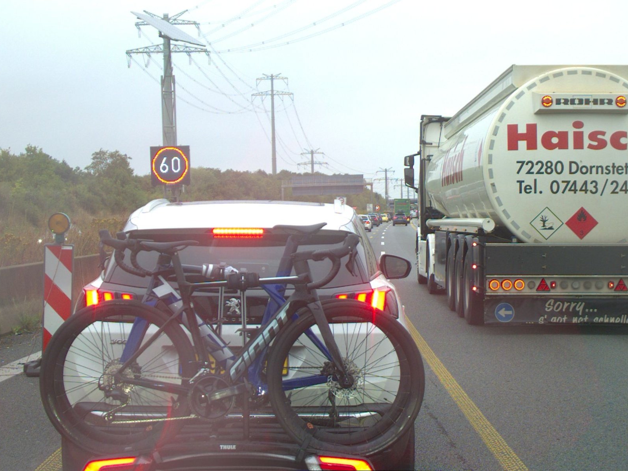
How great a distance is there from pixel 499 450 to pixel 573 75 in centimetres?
846

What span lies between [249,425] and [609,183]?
1076 cm

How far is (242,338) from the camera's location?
6277mm

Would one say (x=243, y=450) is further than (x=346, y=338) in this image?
No

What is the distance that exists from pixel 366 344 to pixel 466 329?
37.2 feet

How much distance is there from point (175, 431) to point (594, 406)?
572 centimetres

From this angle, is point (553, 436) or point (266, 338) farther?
point (553, 436)

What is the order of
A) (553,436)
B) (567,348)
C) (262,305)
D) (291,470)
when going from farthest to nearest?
(567,348) > (553,436) > (262,305) > (291,470)

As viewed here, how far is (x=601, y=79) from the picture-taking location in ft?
52.9

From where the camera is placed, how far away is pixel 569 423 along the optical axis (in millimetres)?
9755

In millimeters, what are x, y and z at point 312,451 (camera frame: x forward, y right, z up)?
(5737, -6, -914)

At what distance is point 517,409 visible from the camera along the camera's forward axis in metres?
10.4

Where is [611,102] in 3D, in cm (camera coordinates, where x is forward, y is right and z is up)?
(1589, 352, 156)

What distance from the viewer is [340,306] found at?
630cm

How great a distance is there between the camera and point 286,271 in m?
5.91

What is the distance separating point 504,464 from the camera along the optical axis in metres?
8.17

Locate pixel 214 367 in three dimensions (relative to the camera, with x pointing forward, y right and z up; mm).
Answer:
(6227, -461, -606)

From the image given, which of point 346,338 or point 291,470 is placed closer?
point 291,470

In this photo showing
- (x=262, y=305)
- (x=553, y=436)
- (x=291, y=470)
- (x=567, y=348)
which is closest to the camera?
(x=291, y=470)

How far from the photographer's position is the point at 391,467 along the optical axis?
5.79 meters

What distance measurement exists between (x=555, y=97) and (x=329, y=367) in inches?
410

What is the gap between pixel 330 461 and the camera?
18.7ft

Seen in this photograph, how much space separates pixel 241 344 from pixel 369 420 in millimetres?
751
